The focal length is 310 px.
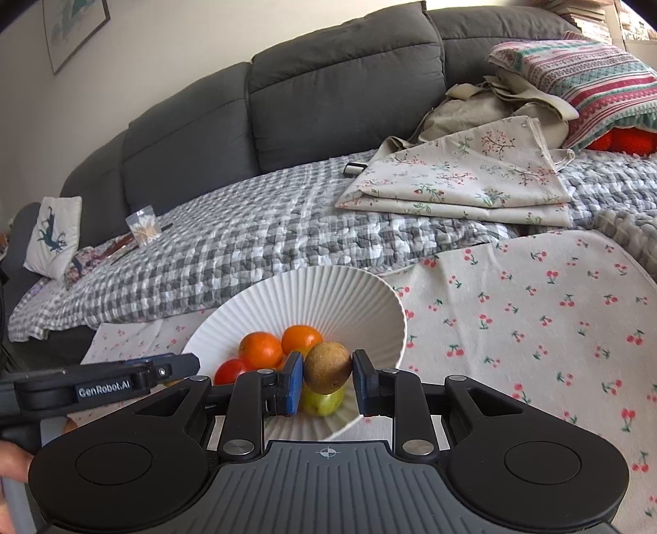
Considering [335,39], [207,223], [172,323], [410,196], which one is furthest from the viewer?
[335,39]

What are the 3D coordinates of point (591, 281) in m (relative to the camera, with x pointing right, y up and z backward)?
(0.240, 0.002, -0.205)

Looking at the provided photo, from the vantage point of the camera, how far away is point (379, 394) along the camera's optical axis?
0.311 feet

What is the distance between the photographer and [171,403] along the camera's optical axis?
0.255ft

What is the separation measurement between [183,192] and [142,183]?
0.22 m

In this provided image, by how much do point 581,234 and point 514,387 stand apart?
0.20m

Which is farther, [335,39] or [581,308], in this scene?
[335,39]

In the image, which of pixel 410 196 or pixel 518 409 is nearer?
pixel 518 409

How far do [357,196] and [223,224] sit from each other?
0.24 meters

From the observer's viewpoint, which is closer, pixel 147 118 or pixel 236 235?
pixel 236 235

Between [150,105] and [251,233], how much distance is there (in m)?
1.08

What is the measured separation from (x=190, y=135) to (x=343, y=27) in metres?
0.58

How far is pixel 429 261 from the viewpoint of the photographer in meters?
0.31

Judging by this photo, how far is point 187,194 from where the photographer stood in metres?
0.88

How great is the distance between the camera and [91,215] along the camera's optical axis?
0.96 metres

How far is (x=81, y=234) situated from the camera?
97.5 centimetres

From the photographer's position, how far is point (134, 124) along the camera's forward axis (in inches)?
36.97

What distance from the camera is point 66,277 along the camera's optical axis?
29.06 inches

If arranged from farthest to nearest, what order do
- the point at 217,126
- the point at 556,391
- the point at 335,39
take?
the point at 217,126
the point at 335,39
the point at 556,391

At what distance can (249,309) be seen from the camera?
0.33 meters

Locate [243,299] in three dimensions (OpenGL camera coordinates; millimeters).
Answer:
(-96, -17, -333)

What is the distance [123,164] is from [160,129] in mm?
231

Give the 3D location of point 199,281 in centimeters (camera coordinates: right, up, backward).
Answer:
(-18.5, 0.3, -40.9)
